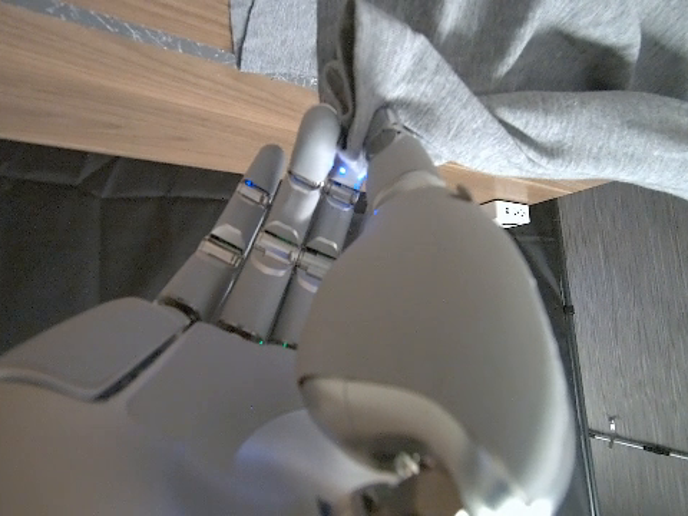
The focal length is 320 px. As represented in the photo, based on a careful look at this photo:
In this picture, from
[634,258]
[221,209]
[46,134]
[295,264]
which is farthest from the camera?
[634,258]

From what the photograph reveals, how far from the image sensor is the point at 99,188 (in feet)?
1.443

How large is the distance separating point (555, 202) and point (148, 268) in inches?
46.79

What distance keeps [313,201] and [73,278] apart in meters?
0.464

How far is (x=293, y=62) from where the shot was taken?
30.4 centimetres

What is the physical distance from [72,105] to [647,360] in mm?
2360

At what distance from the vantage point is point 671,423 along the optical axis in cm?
164.8

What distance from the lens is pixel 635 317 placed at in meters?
1.753

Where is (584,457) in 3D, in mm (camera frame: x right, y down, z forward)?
(677, 527, 957)

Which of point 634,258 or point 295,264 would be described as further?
point 634,258

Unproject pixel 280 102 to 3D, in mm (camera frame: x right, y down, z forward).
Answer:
(-78, -171, 378)

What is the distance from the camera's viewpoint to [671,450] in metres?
1.612

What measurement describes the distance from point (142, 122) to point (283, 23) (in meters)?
0.239

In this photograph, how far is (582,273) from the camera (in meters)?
1.921

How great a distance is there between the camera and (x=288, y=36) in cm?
27.6

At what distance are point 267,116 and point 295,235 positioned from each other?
1.092 feet

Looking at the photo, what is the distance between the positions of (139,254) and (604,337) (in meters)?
2.227

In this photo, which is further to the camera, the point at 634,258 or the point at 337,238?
the point at 634,258

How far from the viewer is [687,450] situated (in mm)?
1604

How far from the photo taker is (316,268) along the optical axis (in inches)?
4.70

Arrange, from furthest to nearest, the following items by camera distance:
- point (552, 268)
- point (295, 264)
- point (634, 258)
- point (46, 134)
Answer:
point (634, 258)
point (552, 268)
point (46, 134)
point (295, 264)

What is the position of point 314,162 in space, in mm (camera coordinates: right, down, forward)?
(-11, -32, 115)
